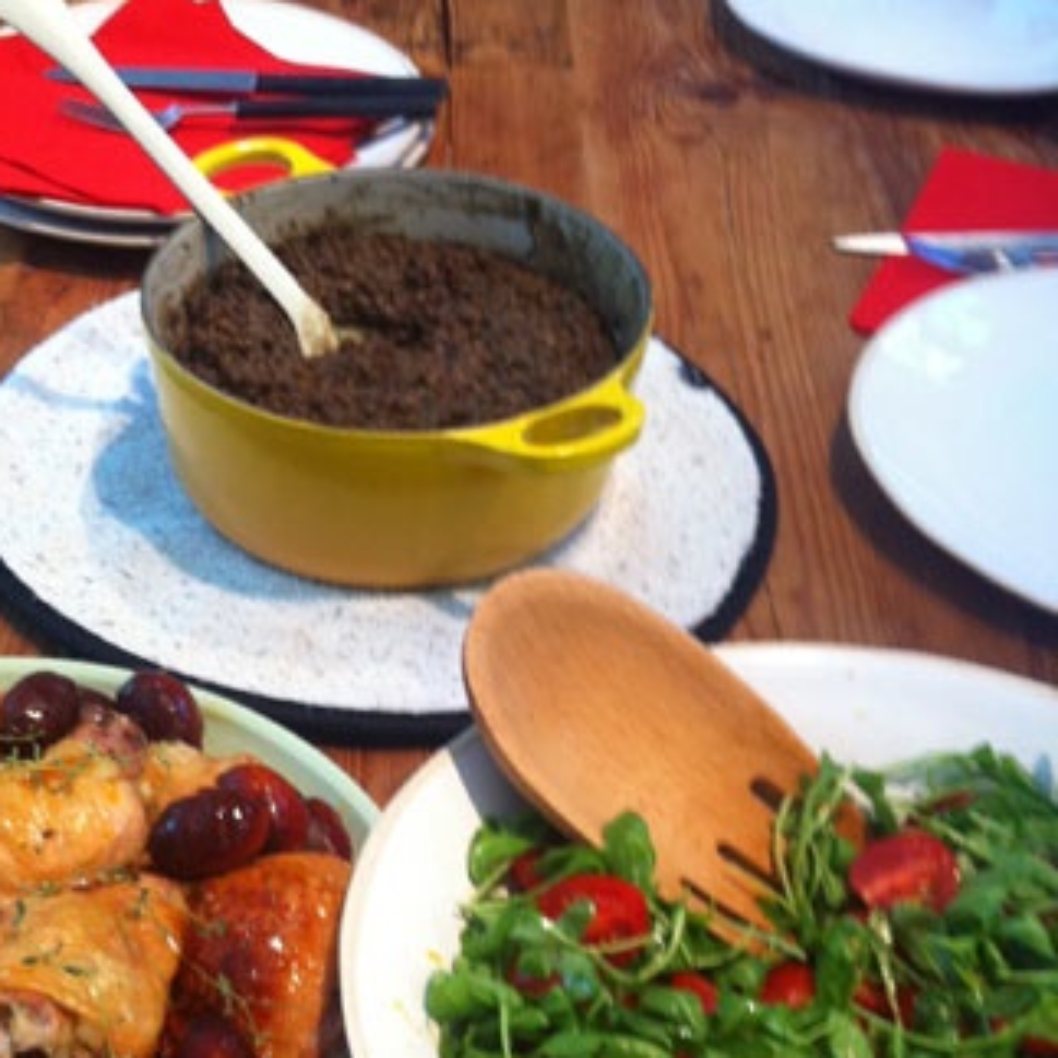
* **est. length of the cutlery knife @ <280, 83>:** 21 cm
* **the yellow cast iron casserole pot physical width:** 20 cm
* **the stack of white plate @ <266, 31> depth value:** 130 cm
